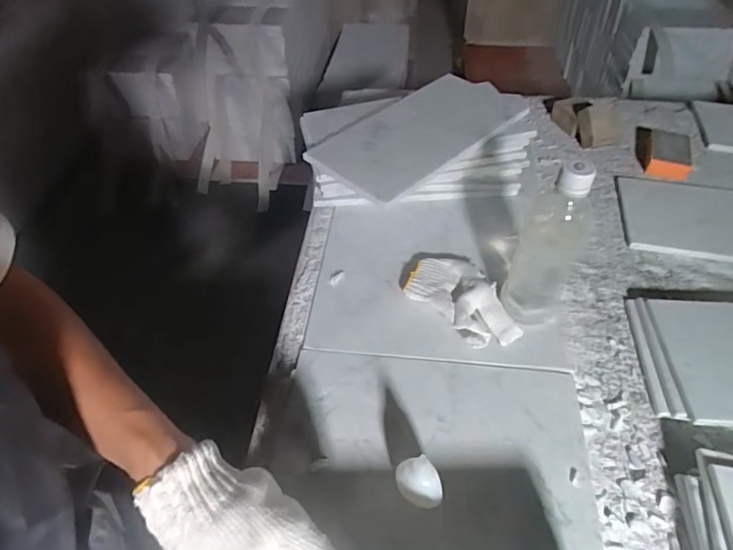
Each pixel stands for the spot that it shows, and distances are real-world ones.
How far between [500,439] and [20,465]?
40.6cm

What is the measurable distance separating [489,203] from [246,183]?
4.092ft

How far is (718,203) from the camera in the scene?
77.5 cm

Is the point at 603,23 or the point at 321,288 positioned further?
the point at 603,23

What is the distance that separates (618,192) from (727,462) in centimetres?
44.2

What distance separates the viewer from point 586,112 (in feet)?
2.720

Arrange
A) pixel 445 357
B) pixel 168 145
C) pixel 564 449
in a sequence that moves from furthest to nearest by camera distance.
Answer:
pixel 168 145, pixel 445 357, pixel 564 449

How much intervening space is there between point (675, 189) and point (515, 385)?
48.4 cm

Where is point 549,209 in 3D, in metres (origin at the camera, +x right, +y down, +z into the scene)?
(0.193, -0.069, 0.518)

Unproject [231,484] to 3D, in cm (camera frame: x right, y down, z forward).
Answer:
(-8.0, 12.5, 29.2)

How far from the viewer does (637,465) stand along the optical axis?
487 mm

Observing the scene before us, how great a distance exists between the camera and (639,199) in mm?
751

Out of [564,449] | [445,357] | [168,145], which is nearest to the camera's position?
[564,449]

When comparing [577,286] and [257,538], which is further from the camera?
[577,286]

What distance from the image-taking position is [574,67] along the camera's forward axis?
7.250 ft

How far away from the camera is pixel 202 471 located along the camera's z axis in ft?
0.941

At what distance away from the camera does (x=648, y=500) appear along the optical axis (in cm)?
46.4

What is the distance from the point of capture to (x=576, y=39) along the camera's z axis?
2.161m

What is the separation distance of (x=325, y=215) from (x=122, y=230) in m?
1.351

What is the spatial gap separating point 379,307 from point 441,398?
0.138 meters

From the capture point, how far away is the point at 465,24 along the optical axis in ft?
7.859

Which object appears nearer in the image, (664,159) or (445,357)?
(445,357)

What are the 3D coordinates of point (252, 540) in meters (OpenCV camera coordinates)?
(-0.063, 0.146, 0.270)
